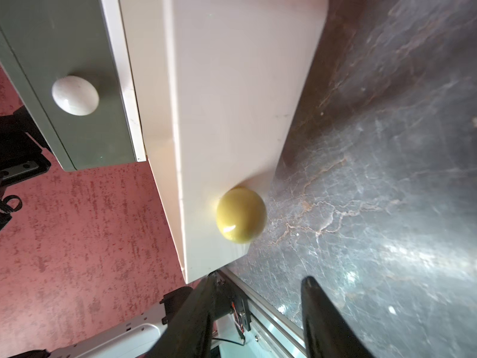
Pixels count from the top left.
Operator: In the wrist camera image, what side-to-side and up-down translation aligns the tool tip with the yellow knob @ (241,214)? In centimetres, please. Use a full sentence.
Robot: To point right at the yellow knob @ (241,214), I need to shift 0.8 centimeters left and 2.6 centimeters up.
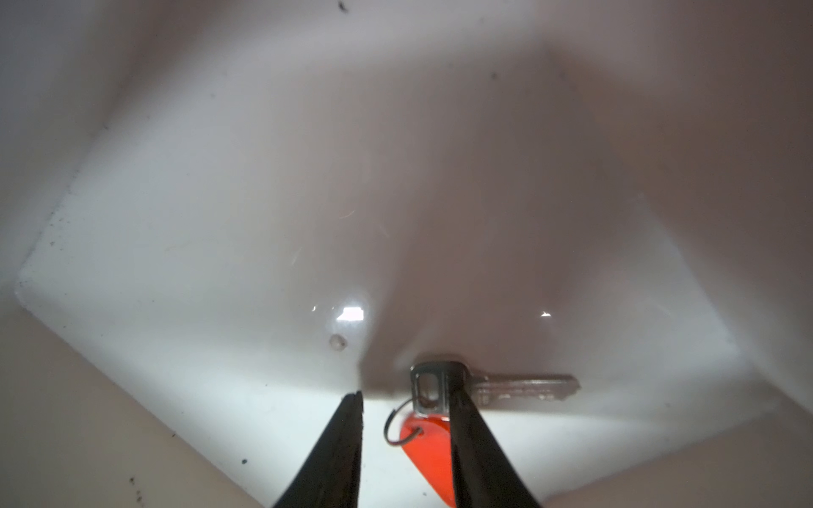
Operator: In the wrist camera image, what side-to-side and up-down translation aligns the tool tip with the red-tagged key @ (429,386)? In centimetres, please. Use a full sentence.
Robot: To point right at the red-tagged key @ (429,386), I need to shift 0.9 centimeters right and 0.6 centimeters up.
